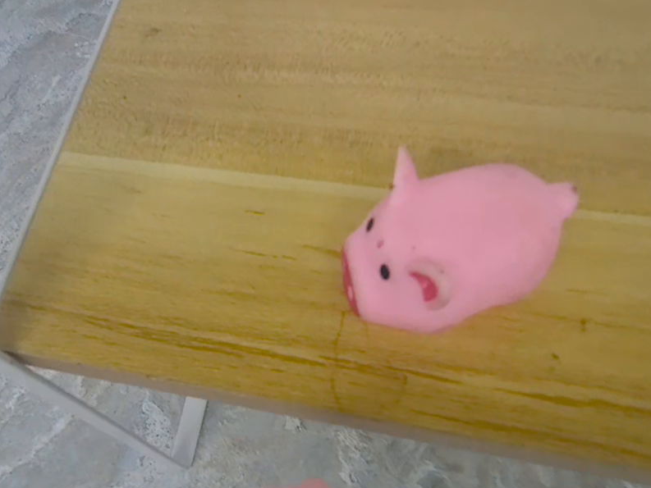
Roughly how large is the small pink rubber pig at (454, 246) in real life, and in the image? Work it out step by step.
True size ~ 4.1 cm
Edge pixels: (355, 231), (552, 261)
Size in pixels = sqrt((552 - 355)**2 + (261 - 231)**2) = 199 px
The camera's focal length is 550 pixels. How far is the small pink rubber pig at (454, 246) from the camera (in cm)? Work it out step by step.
Distance from the camera = focal length * true size / size in pixels = 550 * 4.1 / 199 = 11.3 cm
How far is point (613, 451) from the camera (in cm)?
11.9
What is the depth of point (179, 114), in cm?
16.5
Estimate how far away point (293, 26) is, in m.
0.173
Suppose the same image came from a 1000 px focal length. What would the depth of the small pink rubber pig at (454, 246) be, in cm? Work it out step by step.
Distance from the camera = focal length * true size / size in pixels = 1000 * 4.1 / 199 = 20.6 cm
